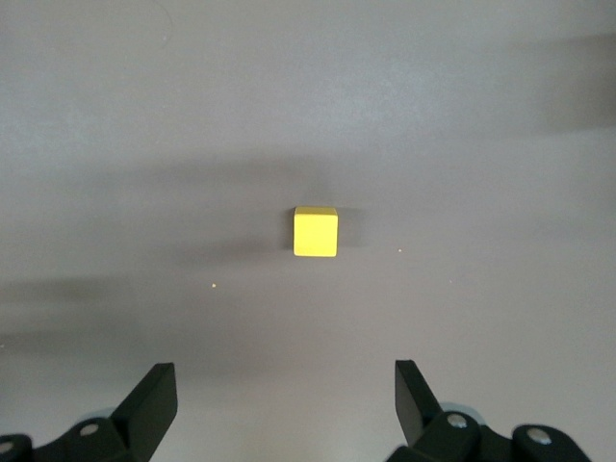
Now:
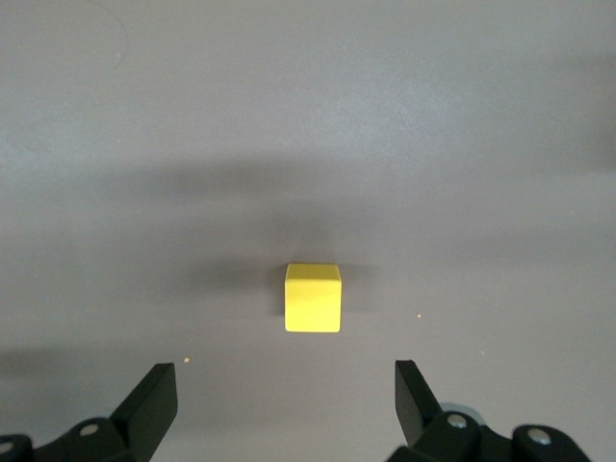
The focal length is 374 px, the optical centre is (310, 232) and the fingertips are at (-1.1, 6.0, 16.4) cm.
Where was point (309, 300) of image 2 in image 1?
[312, 229]
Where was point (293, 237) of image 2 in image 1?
[299, 185]
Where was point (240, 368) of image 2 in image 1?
[256, 290]
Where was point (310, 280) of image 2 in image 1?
[313, 215]
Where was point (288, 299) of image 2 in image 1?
[296, 229]
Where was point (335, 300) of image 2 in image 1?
[333, 230]
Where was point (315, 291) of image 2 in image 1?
[317, 222]
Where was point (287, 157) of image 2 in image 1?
[296, 121]
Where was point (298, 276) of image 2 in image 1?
[304, 212]
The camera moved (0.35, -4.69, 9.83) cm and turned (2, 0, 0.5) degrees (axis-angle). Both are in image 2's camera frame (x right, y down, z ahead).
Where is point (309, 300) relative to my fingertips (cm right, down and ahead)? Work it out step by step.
In image 1: (312, 229)
Lens distortion: small
With the camera's turn undone = (312, 229) rotated by (-2, 0, -0.5) degrees = (312, 242)
Disparity in y = 242 - 300 = -58 px
Pixels from centre = 242 - 232 = 10 px
Depth = (focal length × move down - pixels from centre × move ahead) / disparity = (374 × (-4.69) - 10 × 9.83) / (-58) = (-1754.06 - 98.3) / (-58) = -1852.36 / (-58) = 31.9 cm
Right of the camera = (x - centre x) × depth / focal length = (309 - 310) × 31.9 / 374 = -0.1 cm
Down from the camera = (y - centre y) × depth / focal length = (300 - 232) × 31.9 / 374 = 5.8 cm
Offset = (right, down, depth) - fingertips = (-0.1, 5.8, 31.9) - (-1.1, 6.0, 16.4) = (1.0, -0.2, 15.5) cm
Would the fingertips close on that exact spot? no
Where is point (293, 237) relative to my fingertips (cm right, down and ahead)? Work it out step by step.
In image 1: (299, 185)
Lens distortion: small
With the camera's turn undone = (299, 185) rotated by (-2, 0, -0.5) degrees = (299, 198)
Disparity in y = 198 - 237 = -39 px
Pixels from centre = 198 - 232 = -34 px
Depth = (focal length × move down - pixels from centre × move ahead) / disparity = (374 × (-4.69) - (-34) × 9.83) / (-39) = (-1754.06 - (-334.22)) / (-39) = -1419.84 / (-39) = 36.4 cm
Right of the camera = (x - centre x) × depth / focal length = (293 - 310) × 36.4 / 374 = -1.7 cm
Down from the camera = (y - centre y) × depth / focal length = (237 - 232) × 36.4 / 374 = 0.5 cm
Offset = (right, down, depth) - fingertips = (-1.7, 0.5, 36.4) - (-1.1, 6.0, 16.4) = (-0.6, -5.5, 20.0) cm
Would the fingertips close on that exact spot? no
